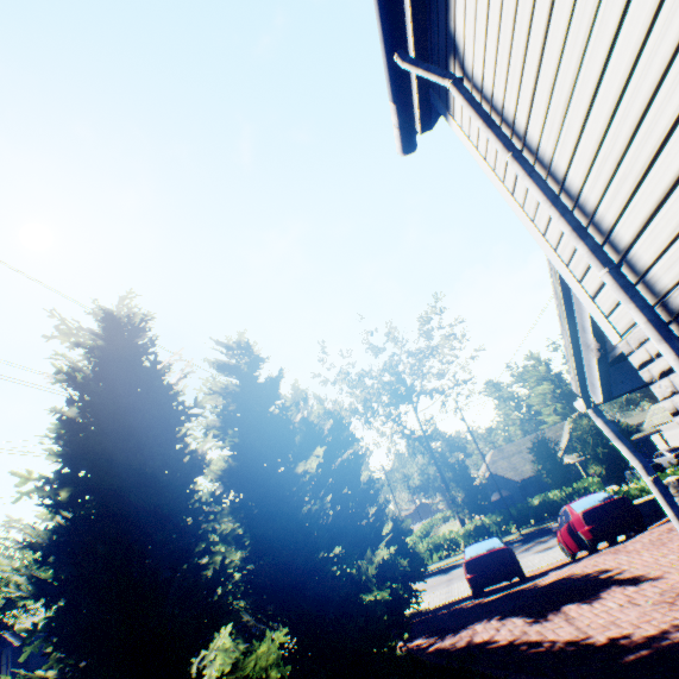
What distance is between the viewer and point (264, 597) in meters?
9.74

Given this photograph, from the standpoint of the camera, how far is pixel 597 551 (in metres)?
12.2

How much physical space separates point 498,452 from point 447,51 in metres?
52.1

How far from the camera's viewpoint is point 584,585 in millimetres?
8809

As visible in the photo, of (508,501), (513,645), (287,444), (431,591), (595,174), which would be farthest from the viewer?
(508,501)

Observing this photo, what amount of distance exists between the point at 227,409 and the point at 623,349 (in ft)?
37.1

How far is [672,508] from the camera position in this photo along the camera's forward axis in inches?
124

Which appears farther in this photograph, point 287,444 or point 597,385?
point 287,444

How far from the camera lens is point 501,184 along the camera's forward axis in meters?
3.43

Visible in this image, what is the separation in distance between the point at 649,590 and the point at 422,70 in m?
9.67

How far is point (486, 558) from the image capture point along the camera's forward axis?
12984 millimetres

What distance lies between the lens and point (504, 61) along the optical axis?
2.63 m

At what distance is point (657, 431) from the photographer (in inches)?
1486

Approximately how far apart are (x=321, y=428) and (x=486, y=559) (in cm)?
800

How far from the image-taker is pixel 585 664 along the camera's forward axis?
18.6 ft

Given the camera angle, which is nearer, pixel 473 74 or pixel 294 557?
pixel 473 74

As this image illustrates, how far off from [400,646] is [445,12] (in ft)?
42.4

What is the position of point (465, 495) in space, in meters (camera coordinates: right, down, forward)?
(10.73, 13.23, 32.30)

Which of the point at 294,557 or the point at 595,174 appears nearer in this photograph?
the point at 595,174

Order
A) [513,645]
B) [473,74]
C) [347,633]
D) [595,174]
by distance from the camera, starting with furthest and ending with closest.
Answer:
[347,633]
[513,645]
[473,74]
[595,174]

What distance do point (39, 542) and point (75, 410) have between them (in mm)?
2015

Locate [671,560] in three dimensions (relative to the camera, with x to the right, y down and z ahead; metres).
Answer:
(7.24, 4.82, 8.19)

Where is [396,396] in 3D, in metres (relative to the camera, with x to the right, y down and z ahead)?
(5.82, 5.79, 38.62)
